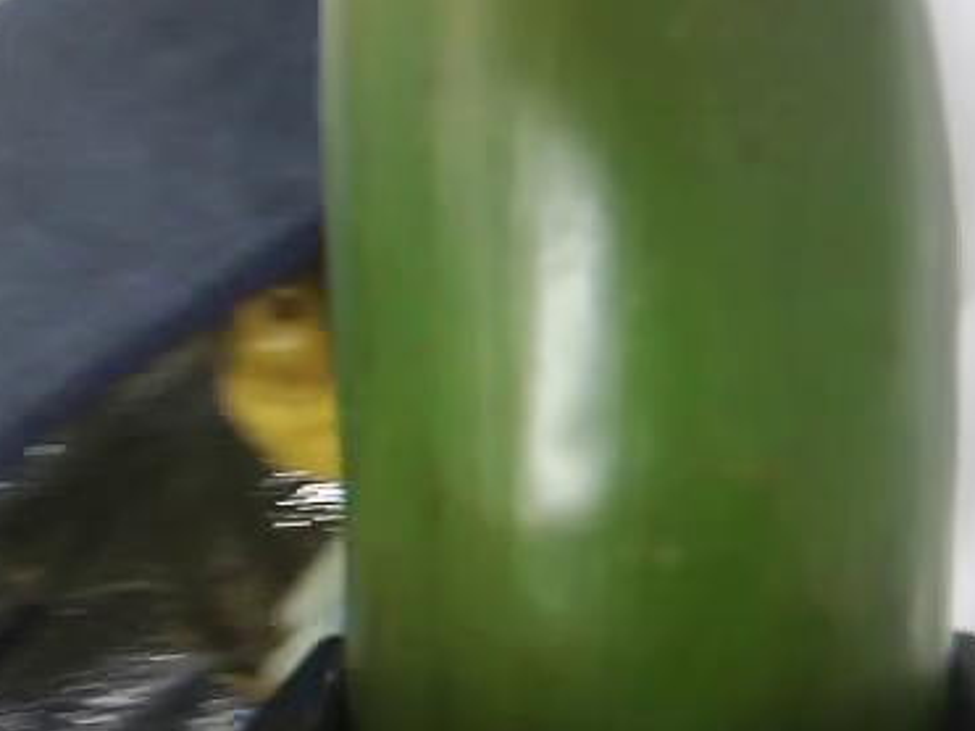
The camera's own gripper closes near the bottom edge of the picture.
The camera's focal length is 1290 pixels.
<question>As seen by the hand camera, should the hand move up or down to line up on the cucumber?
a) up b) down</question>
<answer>a</answer>
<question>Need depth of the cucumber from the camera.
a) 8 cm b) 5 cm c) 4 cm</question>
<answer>a</answer>
